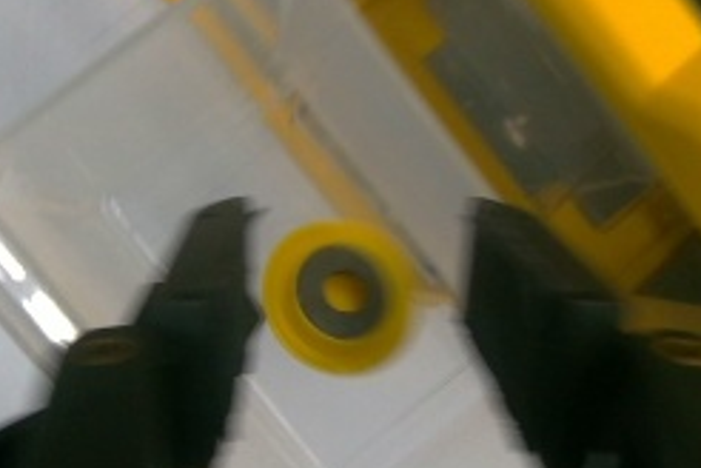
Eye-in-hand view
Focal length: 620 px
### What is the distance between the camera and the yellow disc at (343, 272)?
8.8 cm

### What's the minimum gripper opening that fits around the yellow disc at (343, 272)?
2.1 cm

